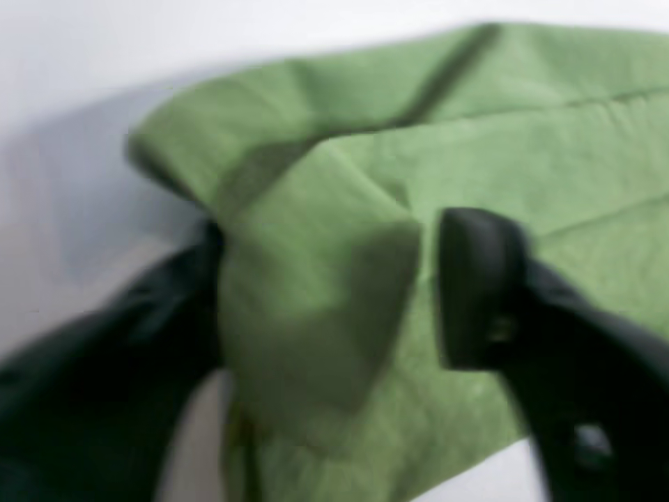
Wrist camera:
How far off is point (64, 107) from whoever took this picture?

4.1 inches

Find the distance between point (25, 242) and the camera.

4.0 inches

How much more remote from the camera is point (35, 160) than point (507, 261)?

0.9 inches

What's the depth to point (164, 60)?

4.4 inches

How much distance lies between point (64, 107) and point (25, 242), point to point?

1.5 inches

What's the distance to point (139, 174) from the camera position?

4.4 inches

